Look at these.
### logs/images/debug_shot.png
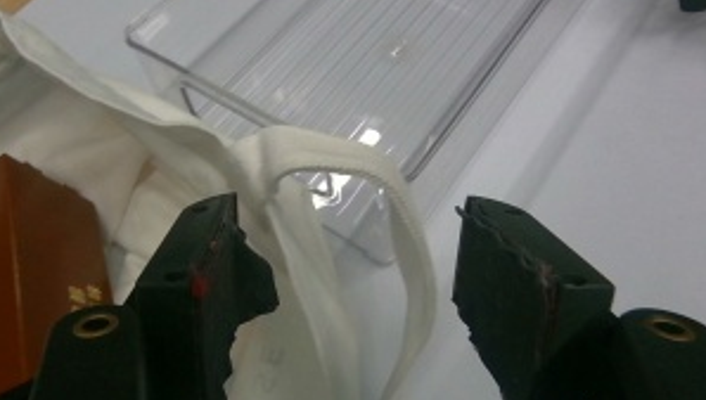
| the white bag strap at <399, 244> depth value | 0.165 meters |
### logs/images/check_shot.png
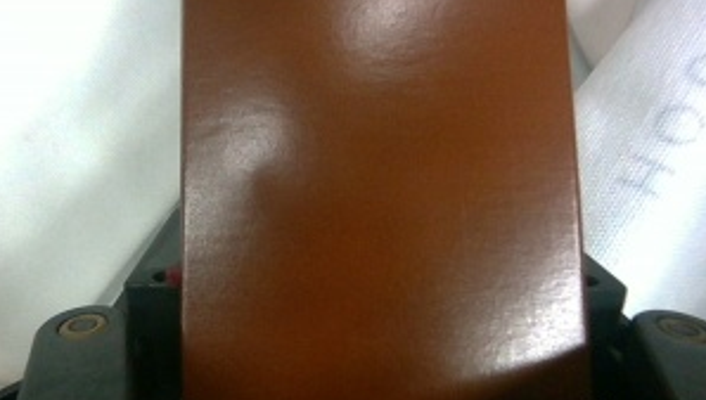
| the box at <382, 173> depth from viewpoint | 0.074 meters |
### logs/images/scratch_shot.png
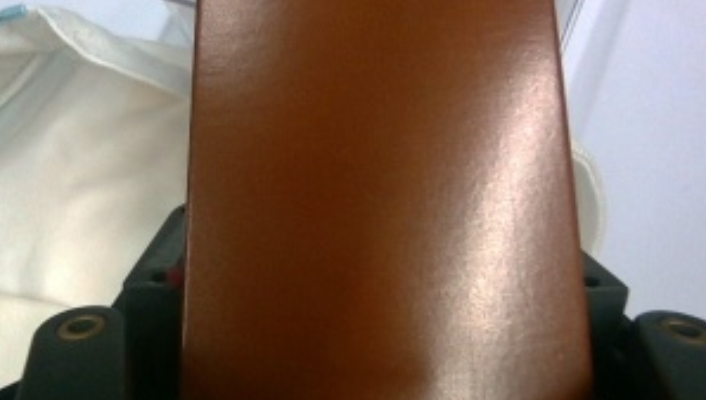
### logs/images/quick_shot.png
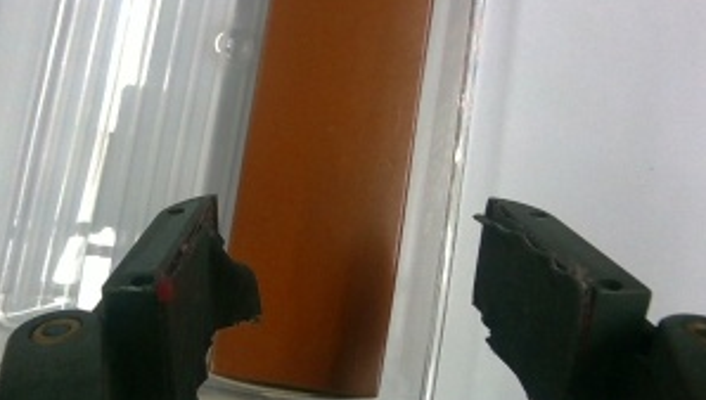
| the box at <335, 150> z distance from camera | 0.152 meters |
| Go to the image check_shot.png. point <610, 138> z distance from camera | 0.120 meters |
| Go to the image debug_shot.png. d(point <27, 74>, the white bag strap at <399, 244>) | 0.177 meters |
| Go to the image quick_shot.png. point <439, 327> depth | 0.206 meters |
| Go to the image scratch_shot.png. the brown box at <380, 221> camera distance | 0.075 meters |
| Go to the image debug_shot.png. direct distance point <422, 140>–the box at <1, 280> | 0.215 meters |
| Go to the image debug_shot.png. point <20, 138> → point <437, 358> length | 0.228 meters |
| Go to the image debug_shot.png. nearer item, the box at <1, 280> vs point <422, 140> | The box at <1, 280> |
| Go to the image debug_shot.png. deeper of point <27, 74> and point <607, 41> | Point <607, 41> |
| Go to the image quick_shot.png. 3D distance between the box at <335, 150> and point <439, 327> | 0.093 meters |
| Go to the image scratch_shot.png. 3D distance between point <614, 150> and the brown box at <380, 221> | 0.226 meters |
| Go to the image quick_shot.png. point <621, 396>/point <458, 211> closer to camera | Point <621, 396> |
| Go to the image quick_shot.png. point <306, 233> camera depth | 0.148 meters |
